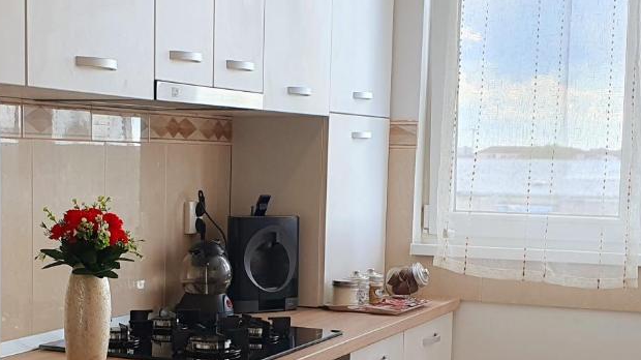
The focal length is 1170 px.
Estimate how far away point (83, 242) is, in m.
2.33
